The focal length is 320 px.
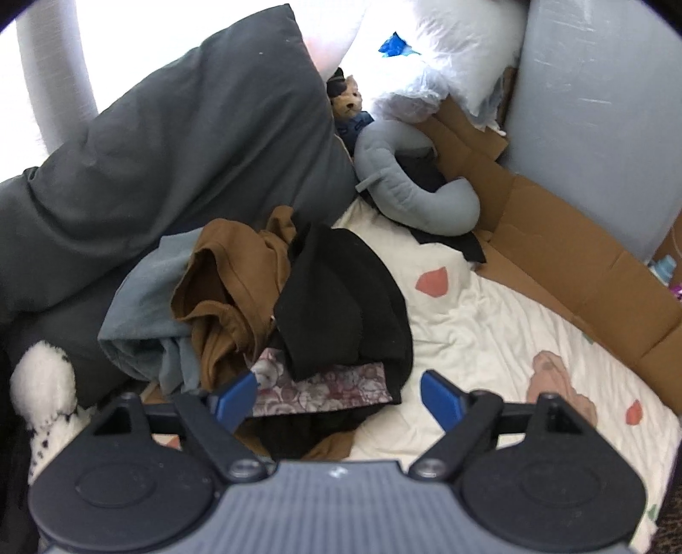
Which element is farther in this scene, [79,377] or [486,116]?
[486,116]

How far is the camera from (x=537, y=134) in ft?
1.645

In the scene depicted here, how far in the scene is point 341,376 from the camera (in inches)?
15.57

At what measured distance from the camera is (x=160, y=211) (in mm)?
385

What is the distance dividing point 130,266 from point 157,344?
123 millimetres

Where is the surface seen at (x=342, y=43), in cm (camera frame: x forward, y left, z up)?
(46.3, -0.4, 50.3)

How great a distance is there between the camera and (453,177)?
2.221 ft

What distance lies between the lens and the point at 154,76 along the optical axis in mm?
309

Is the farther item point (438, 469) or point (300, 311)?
point (300, 311)

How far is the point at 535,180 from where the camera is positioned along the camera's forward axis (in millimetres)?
563

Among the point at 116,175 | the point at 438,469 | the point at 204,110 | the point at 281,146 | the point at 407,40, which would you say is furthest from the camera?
the point at 407,40

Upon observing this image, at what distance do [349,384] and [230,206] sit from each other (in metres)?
0.321

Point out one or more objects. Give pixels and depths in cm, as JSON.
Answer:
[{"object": "black garment", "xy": [341, 303], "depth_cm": 39.2}, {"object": "floral-print cloth", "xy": [324, 390], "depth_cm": 36.2}, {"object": "dark grey pillow", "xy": [171, 149], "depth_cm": 35.8}, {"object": "cream bedsheet", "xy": [482, 324], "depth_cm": 54.7}, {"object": "brown garment", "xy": [226, 290], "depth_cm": 36.5}]

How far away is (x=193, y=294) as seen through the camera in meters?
0.355

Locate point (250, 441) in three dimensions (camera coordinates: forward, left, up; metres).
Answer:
(0.364, 0.116, -0.182)

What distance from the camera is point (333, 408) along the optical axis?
1.186 ft

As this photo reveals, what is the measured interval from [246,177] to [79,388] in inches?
16.67

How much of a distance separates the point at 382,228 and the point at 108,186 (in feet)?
1.609
